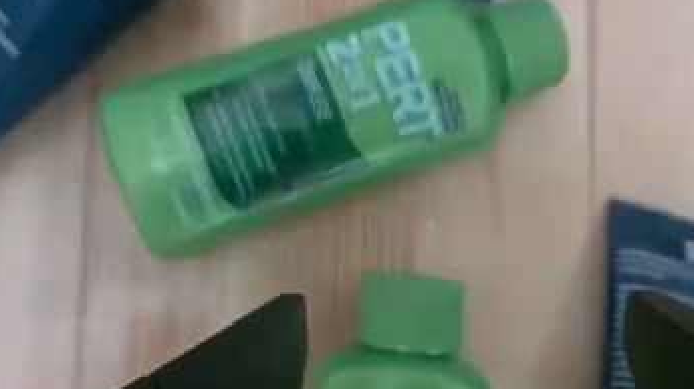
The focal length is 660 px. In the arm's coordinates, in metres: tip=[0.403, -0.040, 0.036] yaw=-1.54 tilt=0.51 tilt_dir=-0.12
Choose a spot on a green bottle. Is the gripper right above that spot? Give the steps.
Green bottle: pixel (255, 134)
Going straight down, the gripper lands at: (453, 309)
Gap right in the picture ≈ -0.040 m
Gap up in the picture ≈ 0.035 m
Picture right, in the arm's axes = (cos(yaw), sin(yaw)) = (cos(-1.54), sin(-1.54)) = (0.031, -1.000)
Picture up, in the arm's axes = (-sin(yaw), cos(yaw)) = (1.000, 0.031)
Move = gap right × picture right + gap up × picture up = -0.040 × (0.031, -1.000) + 0.035 × (1.000, 0.031) = (0.034, 0.041) m
New position = tip + move = (0.403, -0.040) + (0.034, 0.041) = (0.437, 0.001) m
Distance to move = √(0.034² + 0.041²) = 0.053 m
Lined up (within 0.02 m)? 0.053 ≥ 0.02, so no
